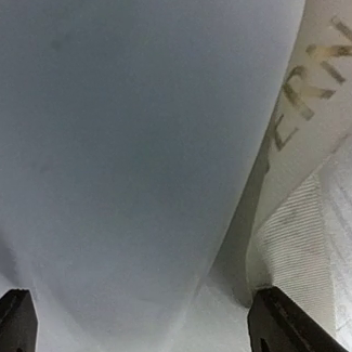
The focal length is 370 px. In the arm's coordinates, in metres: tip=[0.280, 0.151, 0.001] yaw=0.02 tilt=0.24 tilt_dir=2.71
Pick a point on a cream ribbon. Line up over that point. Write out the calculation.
Cream ribbon: pixel (346, 46)
Going straight down, the gripper lands at: (154, 291)
Offset right in the image ~ 0.038 m
Offset up in the image ~ 0.071 m
Image right, in the arm's axes = (cos(yaw), sin(yaw)) = (cos(0.02), sin(0.02)) = (1.000, 0.020)
Image up, in the arm's axes = (-sin(yaw), cos(yaw)) = (-0.020, 1.000)
Move = offset right * image right + offset up * image up = 0.038 * (1.000, 0.020) + 0.071 * (-0.020, 1.000) = (0.037, 0.072) m
Target = tip + move = (0.280, 0.151) + (0.037, 0.072) = (0.317, 0.223) m
Distance to move = sqrt(0.037**2 + 0.072**2) = 0.081 m
Already lined up (within 0.02 m)? 0.081 >= 0.02, so no
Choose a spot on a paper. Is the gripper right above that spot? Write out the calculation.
Paper: pixel (74, 78)
Going straight down, the gripper lands at: (154, 291)
Offset right in the image ~ -0.018 m
Offset up in the image ~ 0.061 m
Image right, in the arm's axes = (cos(yaw), sin(yaw)) = (cos(0.02), sin(0.02)) = (1.000, 0.020)
Image up, in the arm's axes = (-sin(yaw), cos(yaw)) = (-0.020, 1.000)
Move = offset right * image right + offset up * image up = -0.018 * (1.000, 0.020) + 0.061 * (-0.020, 1.000) = (-0.019, 0.061) m
Target = tip + move = (0.280, 0.151) + (-0.019, 0.061) = (0.261, 0.212) m
Distance to move = sqrt((-0.019)**2 + 0.061**2) = 0.064 m
Lined up (within 0.02 m)? 0.064 >= 0.02, so no
